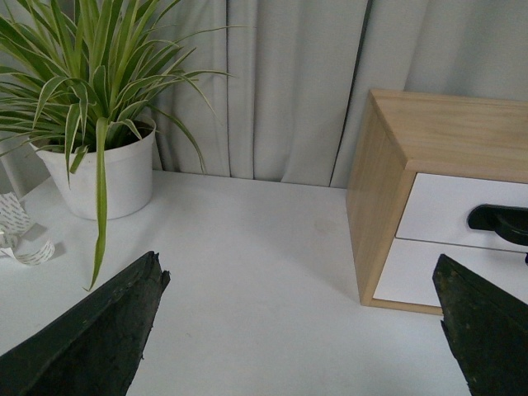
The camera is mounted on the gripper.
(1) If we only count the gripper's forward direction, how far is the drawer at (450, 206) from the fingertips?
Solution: 7.8 inches
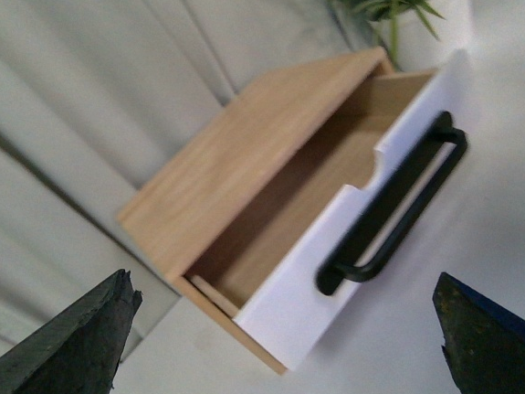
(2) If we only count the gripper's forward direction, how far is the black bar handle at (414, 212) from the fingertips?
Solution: 6.6 inches
